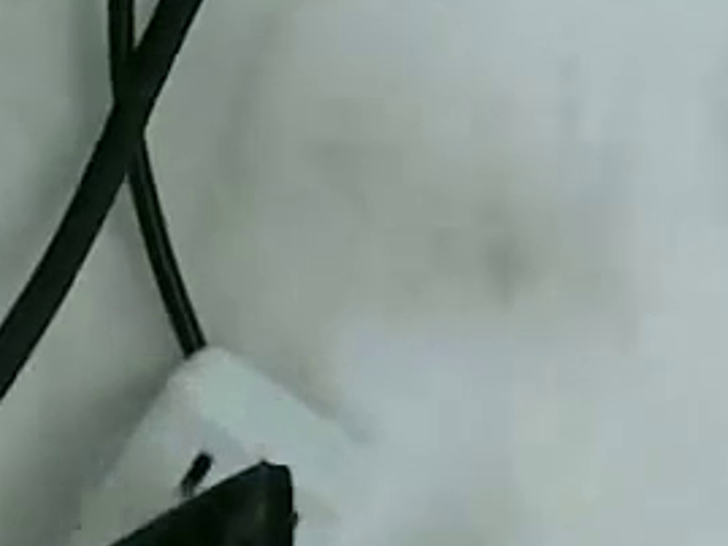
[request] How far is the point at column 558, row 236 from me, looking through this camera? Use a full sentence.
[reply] Relative to the camera, the point at column 558, row 236 sits at a depth of 16.3 cm.
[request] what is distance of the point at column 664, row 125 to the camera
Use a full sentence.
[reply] The depth at the point at column 664, row 125 is 16.2 cm.
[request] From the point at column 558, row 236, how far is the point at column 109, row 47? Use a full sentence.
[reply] The Euclidean distance from the point at column 558, row 236 to the point at column 109, row 47 measures 6.5 cm.
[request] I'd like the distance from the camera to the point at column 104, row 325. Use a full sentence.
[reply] Measured from the camera, the point at column 104, row 325 is 16.8 cm away.
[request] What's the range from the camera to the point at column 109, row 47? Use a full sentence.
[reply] The estimated depth of the point at column 109, row 47 from the camera is 16.5 cm.
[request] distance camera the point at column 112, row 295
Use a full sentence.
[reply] The point at column 112, row 295 has a depth from the camera of 16.8 cm.
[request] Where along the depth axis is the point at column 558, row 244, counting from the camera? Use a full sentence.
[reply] The distance from the camera to the point at column 558, row 244 is 16.3 cm.
